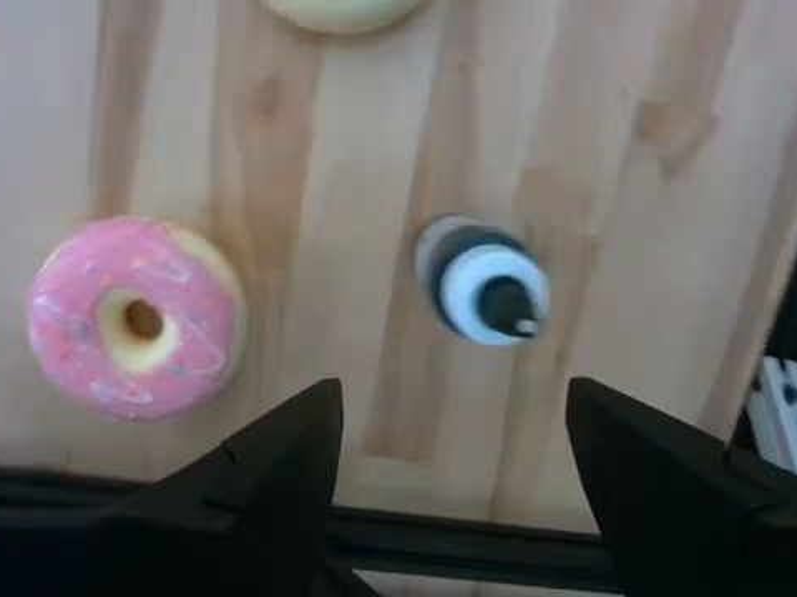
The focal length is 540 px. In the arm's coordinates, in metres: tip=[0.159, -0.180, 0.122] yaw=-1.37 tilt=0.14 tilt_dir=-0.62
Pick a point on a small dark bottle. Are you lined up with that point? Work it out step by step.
Small dark bottle: at (485, 294)
Where the gripper would land: (401, 272)
Offset right in the picture: about 0.014 m
Offset up in the picture: about 0.013 m (as if seen from straight overhead; perspective puts the point's pixel below the landing spot)
Picture right, in the arm's axes = (cos(yaw), sin(yaw)) = (cos(-1.37), sin(-1.37)) = (0.199, -0.980)
Picture up, in the arm's axes = (-sin(yaw), cos(yaw)) = (0.980, 0.199)
Move = offset right * picture right + offset up * picture up = 0.014 * (0.199, -0.980) + 0.013 * (0.980, 0.199) = (0.016, -0.011) m
Goal = tip + move = (0.159, -0.180) + (0.016, -0.011) = (0.175, -0.191) m
Distance to move = sqrt(0.016^2 + (-0.011)^2) = 0.019 m
Lined up (within 0.02 m)? 0.019 < 0.02, so yes
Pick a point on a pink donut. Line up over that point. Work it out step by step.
Pink donut: at (136, 315)
Where the gripper would land: (401, 272)
Offset right in the picture: about -0.109 m
Offset up in the picture: about -0.011 m
Picture right, in the arm's axes = (cos(yaw), sin(yaw)) = (cos(-1.37), sin(-1.37)) = (0.199, -0.980)
Picture up, in the arm's axes = (-sin(yaw), cos(yaw)) = (0.980, 0.199)
Move = offset right * picture right + offset up * picture up = -0.109 * (0.199, -0.980) + (-0.011) * (0.980, 0.199) = (-0.032, 0.105) m
Goal = tip + move = (0.159, -0.180) + (-0.032, 0.105) = (0.127, -0.075) m
Distance to move = sqrt((-0.032)^2 + 0.105^2) = 0.110 m
Lined up before moving (within 0.02 m)? 0.110 >= 0.02, so no
